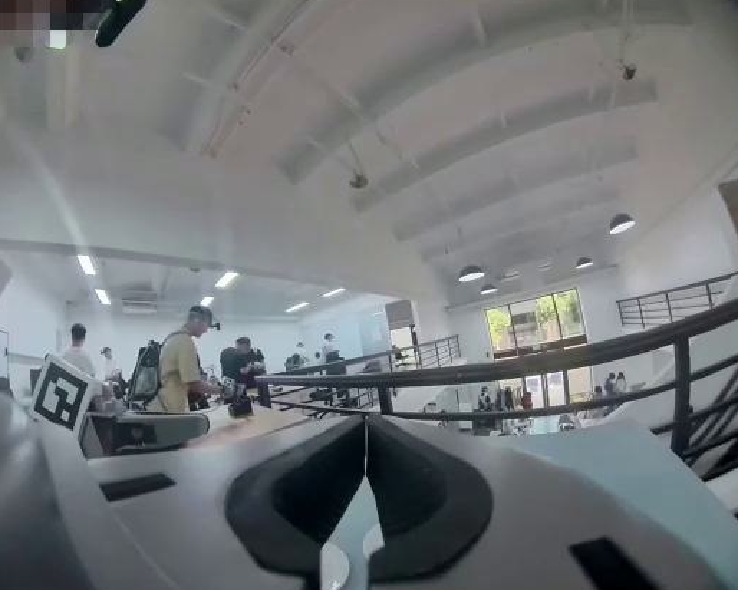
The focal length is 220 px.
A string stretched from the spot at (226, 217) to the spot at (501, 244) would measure 6.360 m.
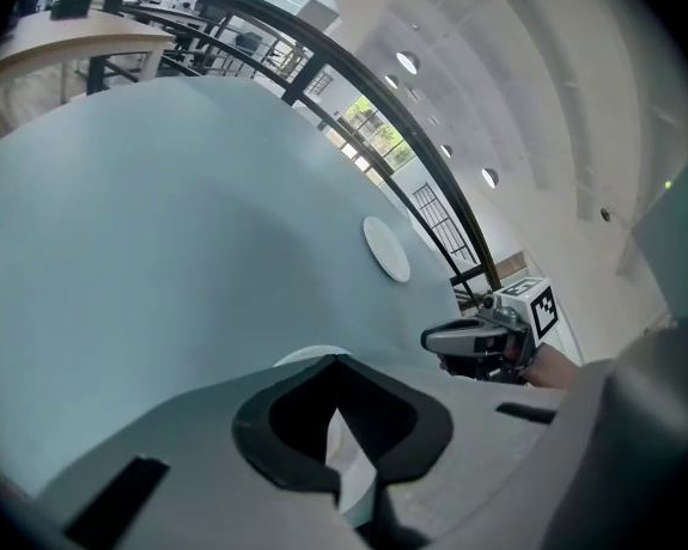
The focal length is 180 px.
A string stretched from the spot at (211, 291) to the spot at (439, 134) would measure 7.790 m.
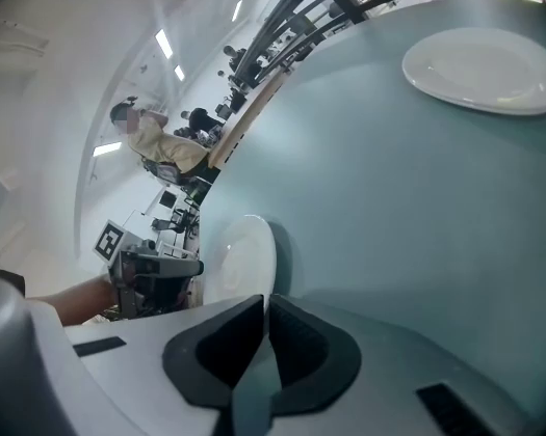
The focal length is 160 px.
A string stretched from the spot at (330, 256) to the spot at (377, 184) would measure 0.066 m.
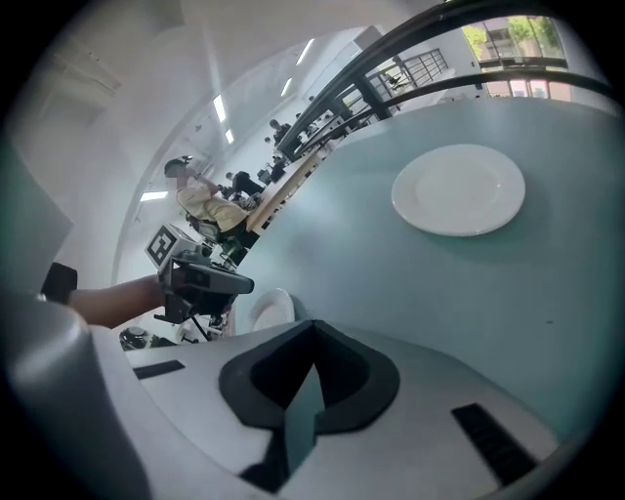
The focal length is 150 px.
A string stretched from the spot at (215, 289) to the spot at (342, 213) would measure 0.251 m.
